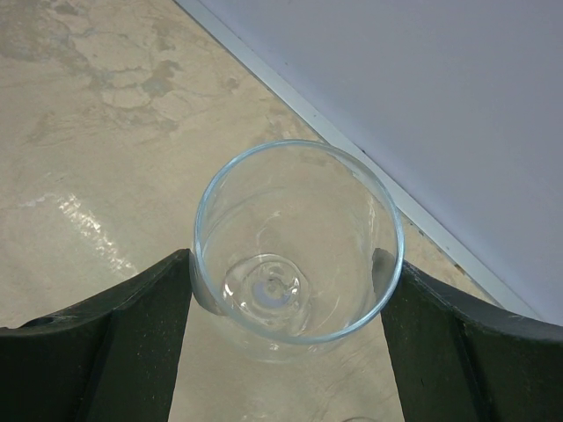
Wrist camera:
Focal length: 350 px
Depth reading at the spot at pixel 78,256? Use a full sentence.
Along the camera's viewing axis, the spot at pixel 78,256 is 0.273m out.

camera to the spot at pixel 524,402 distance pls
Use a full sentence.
The spot at pixel 524,402 appears at a camera distance of 0.056m.

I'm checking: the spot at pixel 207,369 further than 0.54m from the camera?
nope

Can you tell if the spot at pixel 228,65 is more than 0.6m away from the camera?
nope

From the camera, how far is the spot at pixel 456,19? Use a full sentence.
As far as I can tell, the spot at pixel 456,19 is 0.226m from the camera.

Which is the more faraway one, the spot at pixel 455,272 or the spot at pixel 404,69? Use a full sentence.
When the spot at pixel 455,272 and the spot at pixel 404,69 are compared by camera distance, the farther is the spot at pixel 455,272.

